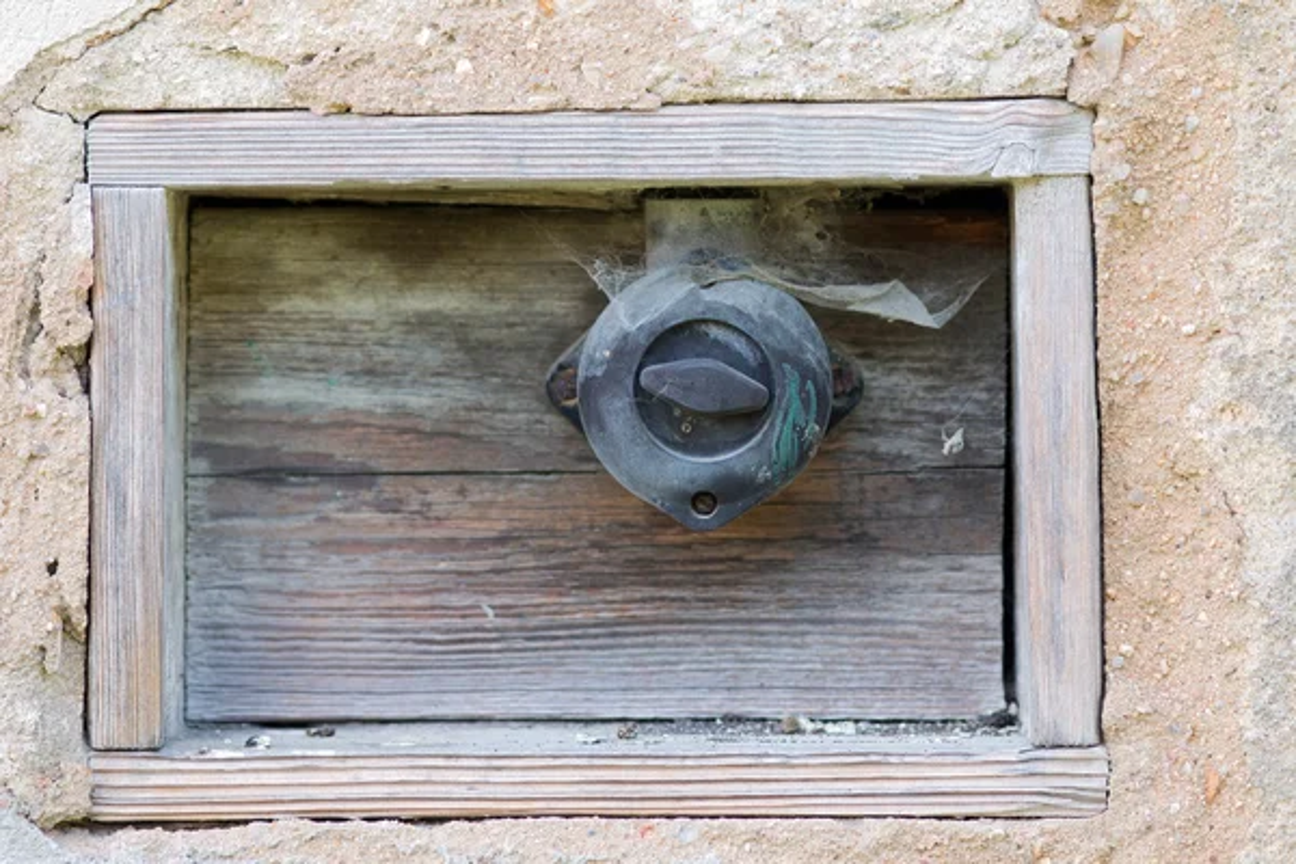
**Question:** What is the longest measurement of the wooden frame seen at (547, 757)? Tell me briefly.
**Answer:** Somewhere around 0.276 metres.

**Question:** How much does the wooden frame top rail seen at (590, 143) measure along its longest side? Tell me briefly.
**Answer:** Around 0.274 metres, longest side.

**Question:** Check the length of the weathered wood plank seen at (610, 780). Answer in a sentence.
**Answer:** It's about 0.279 metres long.

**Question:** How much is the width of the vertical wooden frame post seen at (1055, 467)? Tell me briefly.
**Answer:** About 0.021 metres across.

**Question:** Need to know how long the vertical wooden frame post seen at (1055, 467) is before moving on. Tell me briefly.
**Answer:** Roughly 0.156 metres at its longest.

